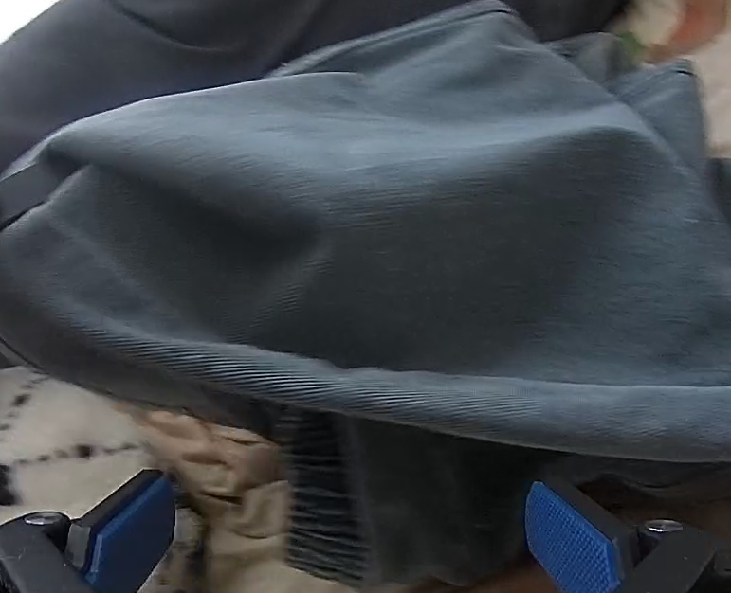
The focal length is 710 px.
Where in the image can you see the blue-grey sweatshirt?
[459, 264]

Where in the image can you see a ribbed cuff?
(326, 502)

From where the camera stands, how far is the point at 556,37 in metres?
0.579

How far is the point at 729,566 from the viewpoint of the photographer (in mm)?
78

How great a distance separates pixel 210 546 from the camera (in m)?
0.507

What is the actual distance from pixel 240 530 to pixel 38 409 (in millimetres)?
176

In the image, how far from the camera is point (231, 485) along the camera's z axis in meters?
0.515

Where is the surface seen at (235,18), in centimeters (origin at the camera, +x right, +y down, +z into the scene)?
(-11.1, -23.9, 56.6)

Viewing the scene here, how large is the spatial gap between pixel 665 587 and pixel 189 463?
49.1 cm

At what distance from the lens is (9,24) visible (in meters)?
0.667

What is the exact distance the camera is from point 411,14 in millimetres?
576

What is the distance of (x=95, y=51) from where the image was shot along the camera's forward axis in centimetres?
58.4

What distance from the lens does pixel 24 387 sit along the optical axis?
1.665 feet

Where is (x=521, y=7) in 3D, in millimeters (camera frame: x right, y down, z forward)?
(136, -254, 570)
